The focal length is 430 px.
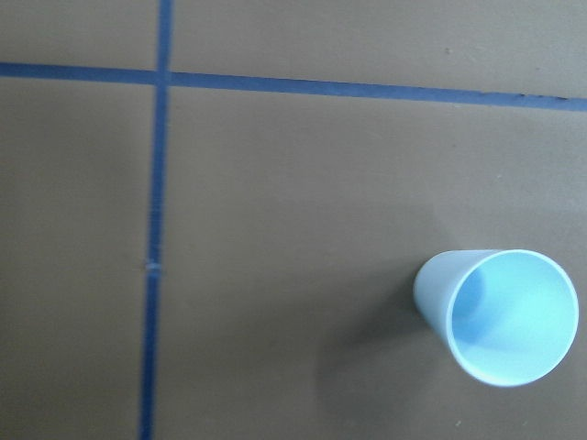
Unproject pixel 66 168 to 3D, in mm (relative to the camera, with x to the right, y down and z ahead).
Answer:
(-141, -34, 264)

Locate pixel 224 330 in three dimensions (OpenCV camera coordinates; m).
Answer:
(-0.044, 0.068, 0.270)

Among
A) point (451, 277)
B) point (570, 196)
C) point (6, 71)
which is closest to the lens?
point (451, 277)

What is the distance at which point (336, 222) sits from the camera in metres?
0.275

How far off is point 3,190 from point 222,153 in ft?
0.446

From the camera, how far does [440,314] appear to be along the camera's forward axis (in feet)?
0.766

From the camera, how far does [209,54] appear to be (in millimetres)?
269

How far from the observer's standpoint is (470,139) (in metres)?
0.281

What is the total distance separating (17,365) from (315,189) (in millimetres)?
215

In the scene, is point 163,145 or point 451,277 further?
point 163,145

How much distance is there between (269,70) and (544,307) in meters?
0.219

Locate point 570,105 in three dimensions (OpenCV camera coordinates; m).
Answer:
(0.186, -0.078, 0.285)

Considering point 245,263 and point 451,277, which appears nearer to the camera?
point 451,277

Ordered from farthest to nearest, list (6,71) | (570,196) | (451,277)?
(570,196)
(6,71)
(451,277)

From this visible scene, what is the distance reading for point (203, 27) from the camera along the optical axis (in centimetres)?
26.9

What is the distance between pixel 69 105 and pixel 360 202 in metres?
0.192

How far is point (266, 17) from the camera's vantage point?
0.272 m

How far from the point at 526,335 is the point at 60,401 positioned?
0.285 metres

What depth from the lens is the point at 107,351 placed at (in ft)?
0.873

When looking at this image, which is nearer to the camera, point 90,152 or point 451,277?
point 451,277

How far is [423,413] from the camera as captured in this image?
0.279 meters

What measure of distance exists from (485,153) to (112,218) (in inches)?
9.60

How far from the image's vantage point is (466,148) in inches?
11.04
